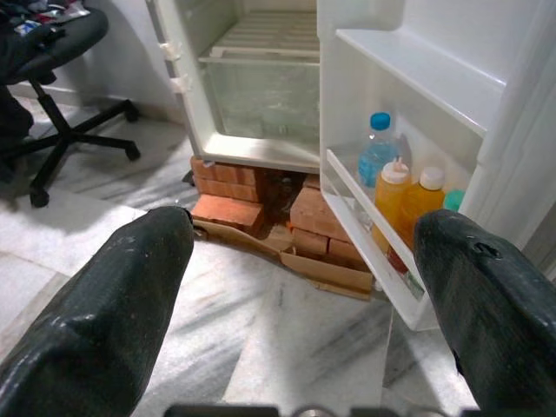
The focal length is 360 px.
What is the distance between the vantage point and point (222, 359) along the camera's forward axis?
0.794 metres

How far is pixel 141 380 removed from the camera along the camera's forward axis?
0.233 feet

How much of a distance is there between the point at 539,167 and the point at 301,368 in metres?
0.622

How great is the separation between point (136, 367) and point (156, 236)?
0.087 feet

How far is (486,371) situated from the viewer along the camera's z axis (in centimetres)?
6.9

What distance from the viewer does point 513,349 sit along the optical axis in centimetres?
6.1

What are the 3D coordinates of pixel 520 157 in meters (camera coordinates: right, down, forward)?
(0.204, -0.043, 0.298)

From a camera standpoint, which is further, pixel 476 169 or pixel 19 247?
pixel 19 247

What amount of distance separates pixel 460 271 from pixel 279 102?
0.834 metres

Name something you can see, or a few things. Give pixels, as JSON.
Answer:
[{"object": "clear bottle", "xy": [375, 152]}]

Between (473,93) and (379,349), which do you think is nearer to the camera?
(473,93)

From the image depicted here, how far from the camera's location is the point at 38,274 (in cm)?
101.0

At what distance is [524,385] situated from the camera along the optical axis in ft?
0.196

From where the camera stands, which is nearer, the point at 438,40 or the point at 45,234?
the point at 438,40

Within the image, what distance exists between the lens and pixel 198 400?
2.427ft

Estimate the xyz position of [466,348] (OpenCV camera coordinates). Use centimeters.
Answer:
(4.0, 3.0, 7.5)

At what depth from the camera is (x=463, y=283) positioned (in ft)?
0.246

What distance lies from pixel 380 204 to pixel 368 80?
0.193 meters
